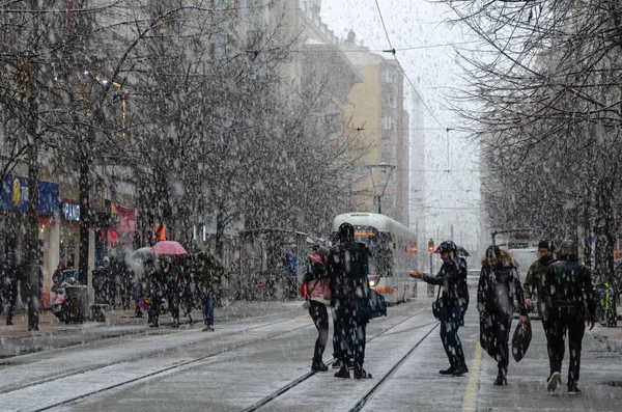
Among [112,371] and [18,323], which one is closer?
[112,371]

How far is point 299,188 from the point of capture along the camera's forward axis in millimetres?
50875

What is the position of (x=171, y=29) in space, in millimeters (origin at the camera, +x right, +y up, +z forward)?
(-3723, 4706, 29609)

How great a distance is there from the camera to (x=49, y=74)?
817 inches

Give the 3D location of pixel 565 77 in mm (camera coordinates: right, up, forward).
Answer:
(4106, 2074, 17891)

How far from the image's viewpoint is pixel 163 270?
2608 cm

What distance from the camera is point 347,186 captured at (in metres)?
57.8

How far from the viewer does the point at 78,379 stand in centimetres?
1345

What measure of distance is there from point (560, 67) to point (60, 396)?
921 cm

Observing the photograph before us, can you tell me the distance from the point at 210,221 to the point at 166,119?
392 inches

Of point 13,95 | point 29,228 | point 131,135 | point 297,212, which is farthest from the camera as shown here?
point 297,212

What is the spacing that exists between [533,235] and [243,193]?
13.5m

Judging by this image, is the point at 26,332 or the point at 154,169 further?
the point at 154,169

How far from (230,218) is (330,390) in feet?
106

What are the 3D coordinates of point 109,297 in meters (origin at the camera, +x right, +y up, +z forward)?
(-6.08, -2.75, 33.44)

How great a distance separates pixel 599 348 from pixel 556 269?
27.8 ft

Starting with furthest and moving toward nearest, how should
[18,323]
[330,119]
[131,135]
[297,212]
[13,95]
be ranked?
[330,119], [297,212], [131,135], [18,323], [13,95]

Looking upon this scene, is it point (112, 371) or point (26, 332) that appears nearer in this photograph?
point (112, 371)

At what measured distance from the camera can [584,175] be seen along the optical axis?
3017cm

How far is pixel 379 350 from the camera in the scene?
18.2 meters

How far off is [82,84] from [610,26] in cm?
995

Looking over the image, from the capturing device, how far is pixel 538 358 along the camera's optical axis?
1683 centimetres

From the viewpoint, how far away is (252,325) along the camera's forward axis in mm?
26656
